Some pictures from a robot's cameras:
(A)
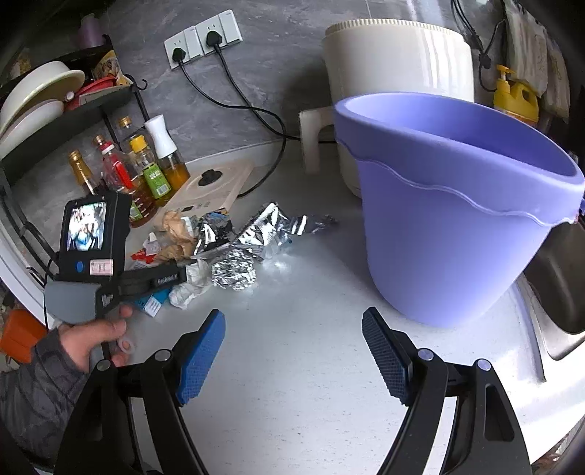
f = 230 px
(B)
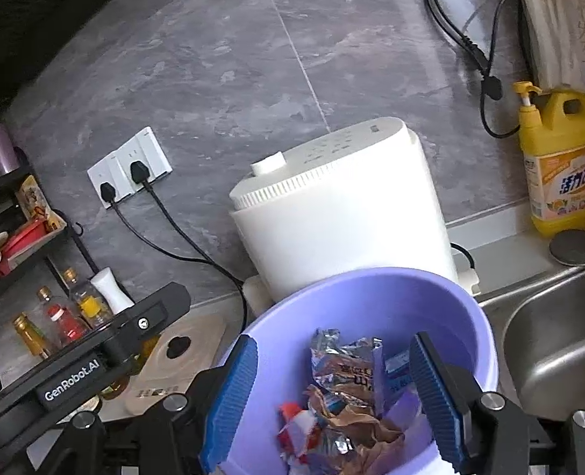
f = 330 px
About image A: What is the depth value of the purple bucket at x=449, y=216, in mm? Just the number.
79
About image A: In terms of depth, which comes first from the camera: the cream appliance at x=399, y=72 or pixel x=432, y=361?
pixel x=432, y=361
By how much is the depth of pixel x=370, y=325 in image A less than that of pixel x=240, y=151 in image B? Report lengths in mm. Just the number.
390
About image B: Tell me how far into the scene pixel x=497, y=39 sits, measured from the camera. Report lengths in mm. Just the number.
346
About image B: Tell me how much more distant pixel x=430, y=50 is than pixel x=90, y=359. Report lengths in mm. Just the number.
277
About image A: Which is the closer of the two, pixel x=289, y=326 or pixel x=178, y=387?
pixel x=178, y=387
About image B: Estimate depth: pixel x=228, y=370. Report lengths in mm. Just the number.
95
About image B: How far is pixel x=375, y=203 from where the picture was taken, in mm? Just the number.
261
